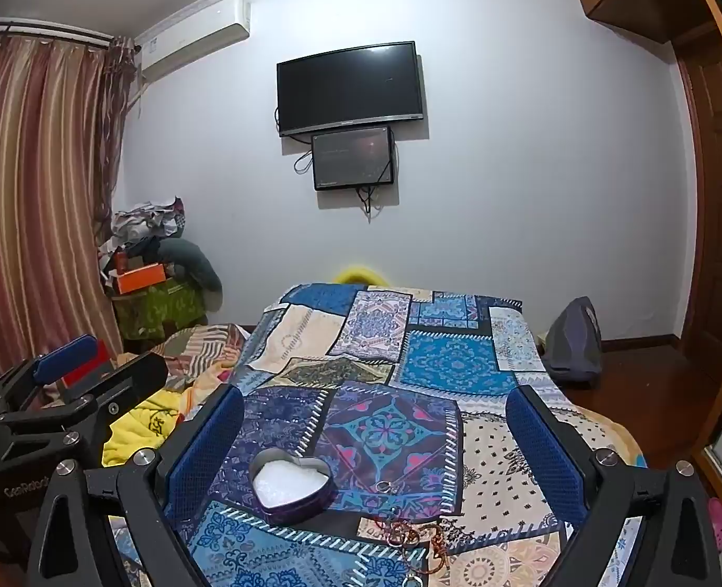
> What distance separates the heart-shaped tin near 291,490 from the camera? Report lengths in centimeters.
The camera is separated from the heart-shaped tin near 291,490 by 31.5 cm.
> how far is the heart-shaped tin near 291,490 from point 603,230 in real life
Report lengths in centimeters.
The distance separating point 603,230 and the heart-shaped tin near 291,490 is roughly 183.1 cm.
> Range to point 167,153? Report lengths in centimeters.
Point 167,153 is at a depth of 172.6 cm.
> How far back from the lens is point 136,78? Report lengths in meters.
Point 136,78 has a depth from the camera of 1.590 m.
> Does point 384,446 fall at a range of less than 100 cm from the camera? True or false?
True
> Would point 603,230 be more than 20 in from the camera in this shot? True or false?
True
